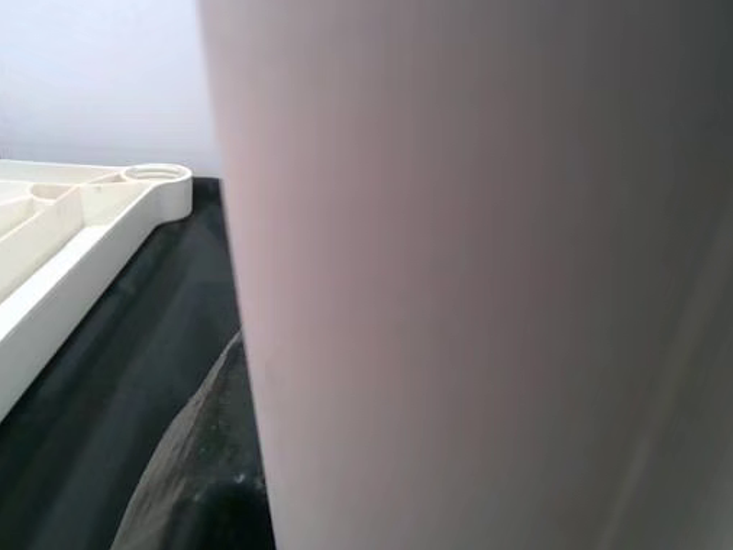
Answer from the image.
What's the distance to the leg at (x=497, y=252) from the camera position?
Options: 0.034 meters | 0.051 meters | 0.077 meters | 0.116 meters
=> 0.051 meters
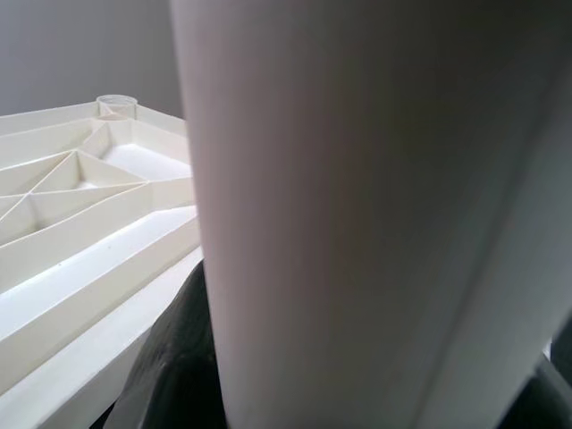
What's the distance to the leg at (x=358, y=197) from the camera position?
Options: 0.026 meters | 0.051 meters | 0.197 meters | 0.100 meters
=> 0.051 meters
